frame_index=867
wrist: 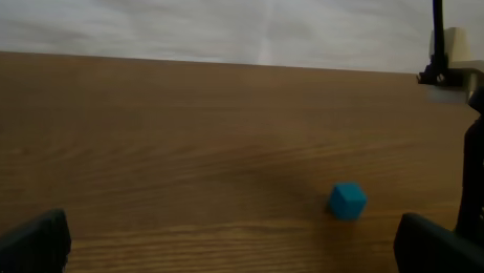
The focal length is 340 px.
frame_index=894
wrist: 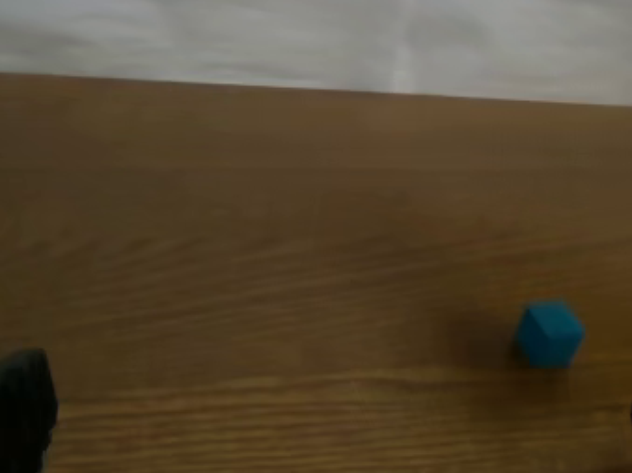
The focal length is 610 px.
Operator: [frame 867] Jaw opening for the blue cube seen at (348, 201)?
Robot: 39 mm
